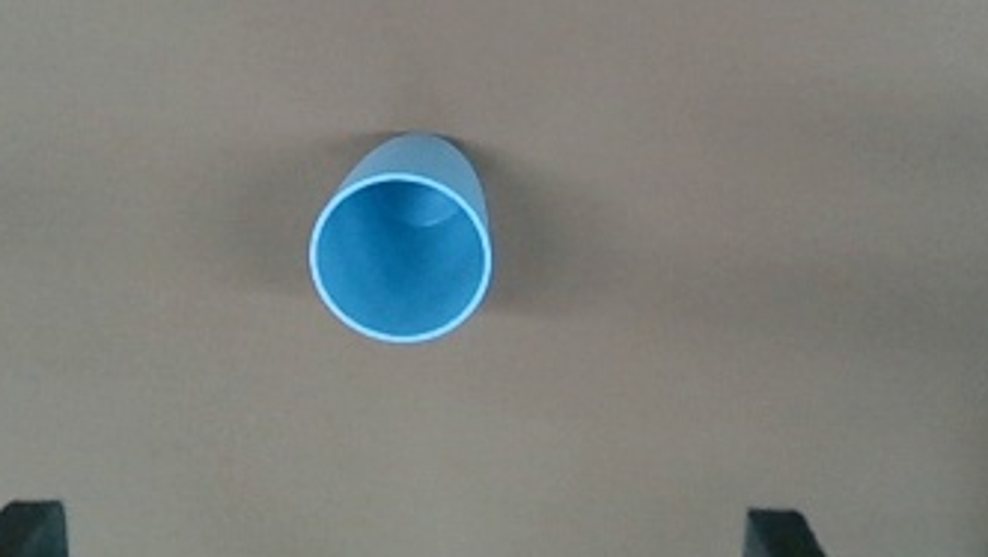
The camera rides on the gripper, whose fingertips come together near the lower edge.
Along the gripper's axis, how far is the cup seen at x=403, y=239 ahead of the jaws, in centimeters?
=> 41.3 centimeters
sideways move needed to align with the cup seen at x=403, y=239, in centimeters?
=> left 3.0 centimeters
